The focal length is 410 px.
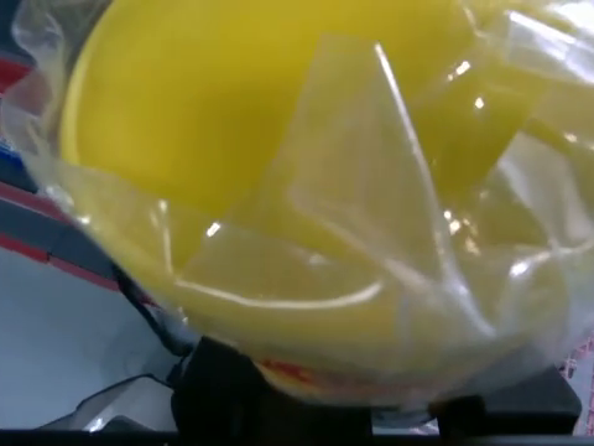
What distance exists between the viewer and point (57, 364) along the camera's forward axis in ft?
3.849

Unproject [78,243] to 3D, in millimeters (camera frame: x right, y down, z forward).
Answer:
(-615, 58, 1188)

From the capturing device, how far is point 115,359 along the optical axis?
1.157m

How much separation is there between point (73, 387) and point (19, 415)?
0.503 feet

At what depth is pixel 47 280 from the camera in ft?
4.157

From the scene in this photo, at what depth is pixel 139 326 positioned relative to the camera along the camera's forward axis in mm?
1182

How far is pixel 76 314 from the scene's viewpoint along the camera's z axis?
1219 millimetres

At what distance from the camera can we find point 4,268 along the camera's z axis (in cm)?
129.8

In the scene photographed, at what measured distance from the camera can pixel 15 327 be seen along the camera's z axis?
4.035ft

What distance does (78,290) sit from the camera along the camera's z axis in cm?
124.3

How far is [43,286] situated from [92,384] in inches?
13.47

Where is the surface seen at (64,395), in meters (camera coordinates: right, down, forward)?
(-0.626, 0.468, 1.139)

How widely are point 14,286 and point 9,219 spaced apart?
0.203 metres

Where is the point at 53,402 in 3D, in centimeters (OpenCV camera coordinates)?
(-65.4, 48.3, 113.7)

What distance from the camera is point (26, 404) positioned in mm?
1143
